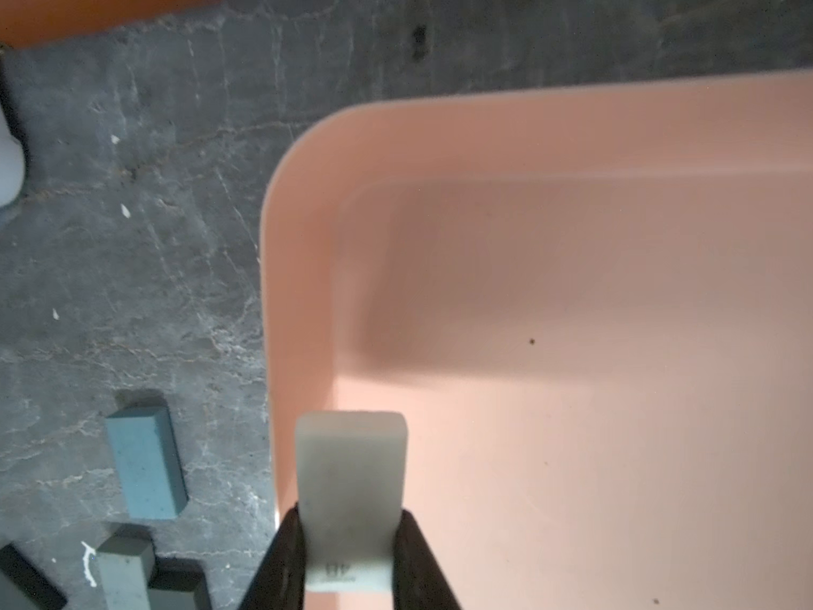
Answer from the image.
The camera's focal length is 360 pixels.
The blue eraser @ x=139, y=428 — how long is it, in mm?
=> 47 mm
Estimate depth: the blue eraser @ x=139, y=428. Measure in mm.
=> 149 mm
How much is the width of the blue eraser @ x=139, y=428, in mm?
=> 27 mm
